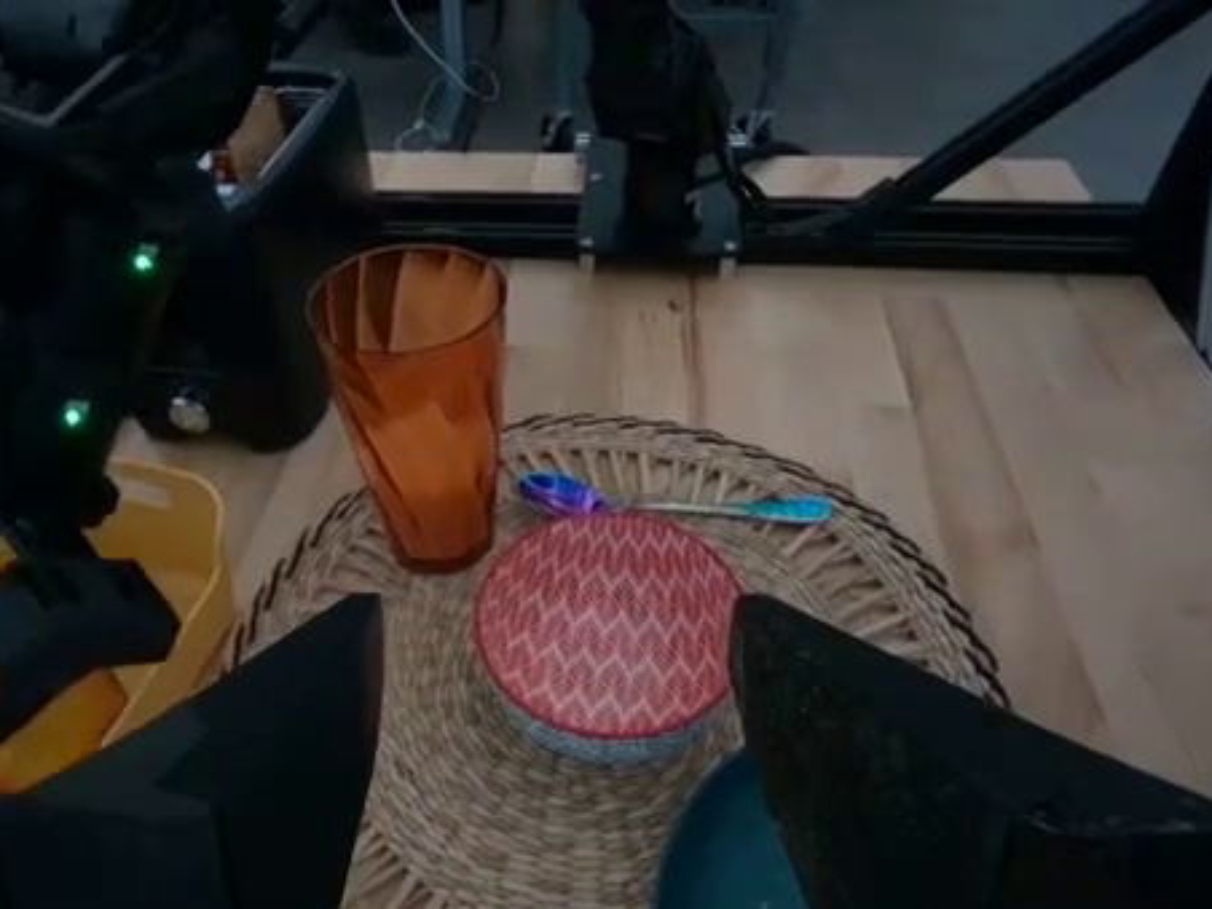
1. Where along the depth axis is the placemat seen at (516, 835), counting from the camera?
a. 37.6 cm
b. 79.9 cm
a.
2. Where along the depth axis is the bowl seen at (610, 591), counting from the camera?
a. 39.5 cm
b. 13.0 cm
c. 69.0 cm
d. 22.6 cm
a.
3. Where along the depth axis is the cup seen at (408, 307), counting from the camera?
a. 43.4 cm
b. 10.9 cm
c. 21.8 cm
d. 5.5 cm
a.
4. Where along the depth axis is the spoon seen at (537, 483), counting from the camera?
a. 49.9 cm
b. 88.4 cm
a.
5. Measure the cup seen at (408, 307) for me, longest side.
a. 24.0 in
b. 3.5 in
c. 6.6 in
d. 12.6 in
c.
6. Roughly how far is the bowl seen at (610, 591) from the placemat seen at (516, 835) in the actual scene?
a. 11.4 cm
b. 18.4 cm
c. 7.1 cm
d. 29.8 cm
a.
